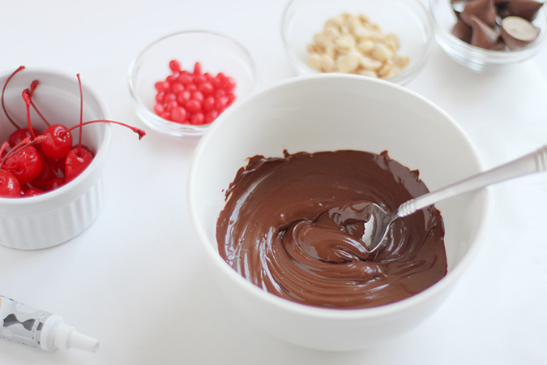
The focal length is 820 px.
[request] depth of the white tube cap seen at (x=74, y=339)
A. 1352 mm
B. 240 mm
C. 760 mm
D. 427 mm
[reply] D.
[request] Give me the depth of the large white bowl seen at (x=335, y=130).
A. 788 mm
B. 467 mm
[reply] B.
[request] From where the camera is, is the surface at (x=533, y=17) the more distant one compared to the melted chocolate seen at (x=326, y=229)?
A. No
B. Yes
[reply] B.
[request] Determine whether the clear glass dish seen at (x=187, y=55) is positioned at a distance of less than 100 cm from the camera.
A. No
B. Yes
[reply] B.
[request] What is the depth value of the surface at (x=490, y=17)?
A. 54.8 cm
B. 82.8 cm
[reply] A.
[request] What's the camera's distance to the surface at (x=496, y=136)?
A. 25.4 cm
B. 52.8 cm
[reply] B.
